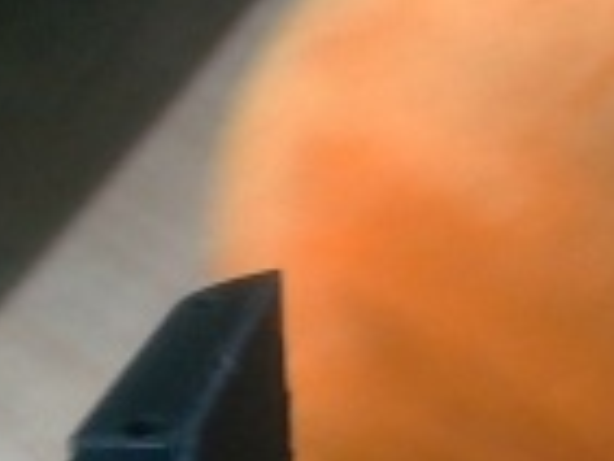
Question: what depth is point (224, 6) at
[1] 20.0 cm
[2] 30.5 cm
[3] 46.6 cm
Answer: [2] 30.5 cm

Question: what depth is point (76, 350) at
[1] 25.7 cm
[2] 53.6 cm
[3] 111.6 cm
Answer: [1] 25.7 cm

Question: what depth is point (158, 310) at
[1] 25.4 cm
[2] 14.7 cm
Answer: [1] 25.4 cm

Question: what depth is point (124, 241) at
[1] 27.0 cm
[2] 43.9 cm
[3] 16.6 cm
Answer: [1] 27.0 cm

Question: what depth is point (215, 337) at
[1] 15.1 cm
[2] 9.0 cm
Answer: [2] 9.0 cm

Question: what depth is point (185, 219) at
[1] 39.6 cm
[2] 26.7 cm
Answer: [2] 26.7 cm

